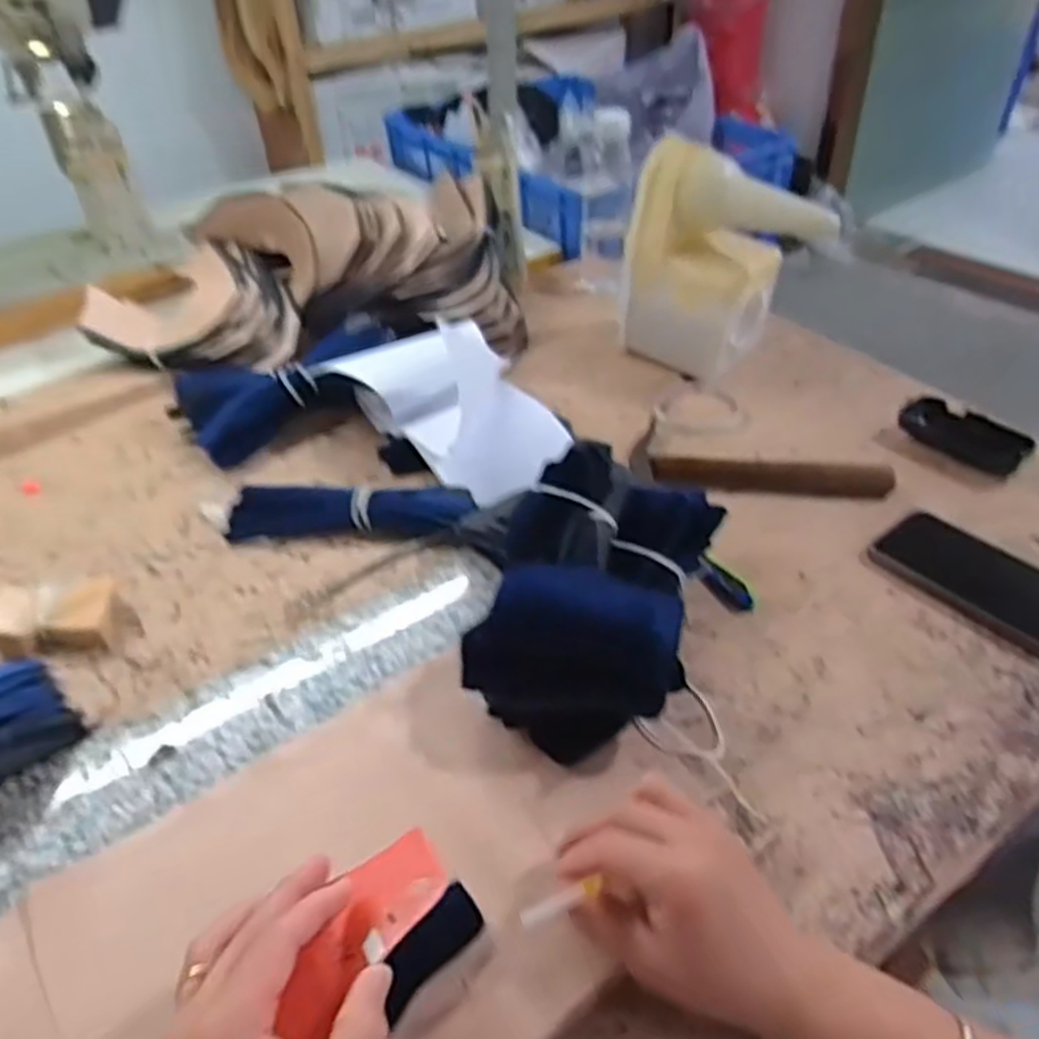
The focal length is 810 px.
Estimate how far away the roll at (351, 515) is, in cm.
66.9
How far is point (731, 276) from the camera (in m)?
0.745
